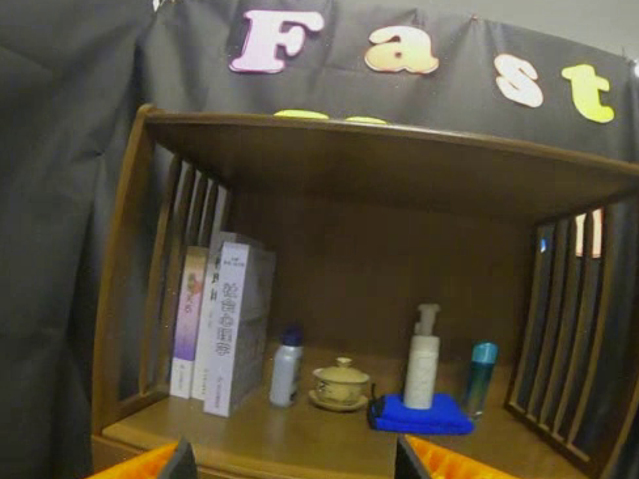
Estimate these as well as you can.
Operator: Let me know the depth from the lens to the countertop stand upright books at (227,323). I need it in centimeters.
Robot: Roughly 48.9 cm
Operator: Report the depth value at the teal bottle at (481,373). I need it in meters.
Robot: Roughly 0.565 m
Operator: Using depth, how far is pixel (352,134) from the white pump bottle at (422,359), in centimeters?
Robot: Roughly 38.7 cm
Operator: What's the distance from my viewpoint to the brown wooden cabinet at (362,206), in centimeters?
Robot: Roughly 71.6 cm
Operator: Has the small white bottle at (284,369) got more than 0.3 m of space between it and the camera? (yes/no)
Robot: Yes
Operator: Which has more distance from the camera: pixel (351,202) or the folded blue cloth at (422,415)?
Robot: Pixel (351,202)
